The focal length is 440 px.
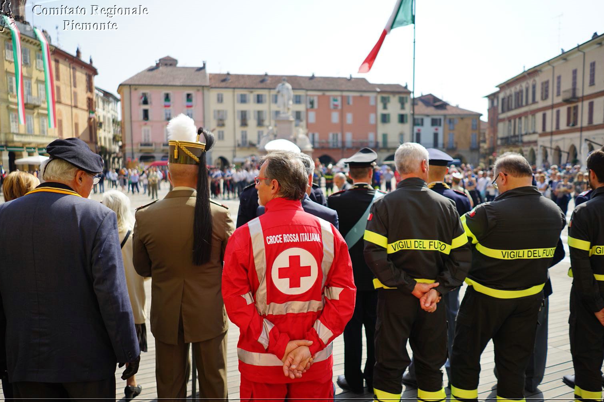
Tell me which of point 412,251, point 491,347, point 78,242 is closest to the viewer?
point 78,242

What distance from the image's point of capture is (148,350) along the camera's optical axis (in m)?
4.95

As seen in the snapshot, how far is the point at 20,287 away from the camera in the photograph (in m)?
2.38

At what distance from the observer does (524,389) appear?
12.9ft

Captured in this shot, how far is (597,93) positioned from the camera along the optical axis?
32630 mm

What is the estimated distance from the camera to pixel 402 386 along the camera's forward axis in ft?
10.7

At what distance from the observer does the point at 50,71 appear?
782cm

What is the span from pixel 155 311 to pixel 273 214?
127 centimetres

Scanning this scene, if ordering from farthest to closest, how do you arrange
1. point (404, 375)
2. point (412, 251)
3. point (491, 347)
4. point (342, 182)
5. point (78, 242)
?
point (342, 182) → point (491, 347) → point (404, 375) → point (412, 251) → point (78, 242)

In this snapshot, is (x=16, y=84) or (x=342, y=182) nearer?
(x=16, y=84)

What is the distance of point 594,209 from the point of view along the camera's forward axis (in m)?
3.46

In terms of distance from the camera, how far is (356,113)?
64323mm

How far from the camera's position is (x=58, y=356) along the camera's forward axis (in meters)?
2.38

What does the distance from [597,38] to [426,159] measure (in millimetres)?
26169

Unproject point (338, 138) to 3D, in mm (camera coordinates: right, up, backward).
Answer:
(5392, 9147, -63815)

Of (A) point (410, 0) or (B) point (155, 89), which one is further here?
(B) point (155, 89)

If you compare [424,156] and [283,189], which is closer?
[283,189]

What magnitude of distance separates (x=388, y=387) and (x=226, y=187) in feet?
92.5

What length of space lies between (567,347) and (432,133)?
219 feet

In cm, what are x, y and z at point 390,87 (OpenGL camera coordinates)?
(1356, 1730, -6681)

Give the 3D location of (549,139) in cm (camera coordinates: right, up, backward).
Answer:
(2399, 599, -4240)

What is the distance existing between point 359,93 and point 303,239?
63916mm

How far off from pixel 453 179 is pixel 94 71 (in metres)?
8.89
